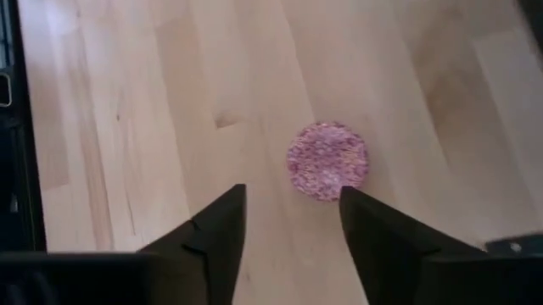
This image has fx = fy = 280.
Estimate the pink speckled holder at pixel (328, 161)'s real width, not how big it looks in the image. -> 0.060 meters
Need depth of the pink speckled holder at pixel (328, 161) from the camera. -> 0.209 meters
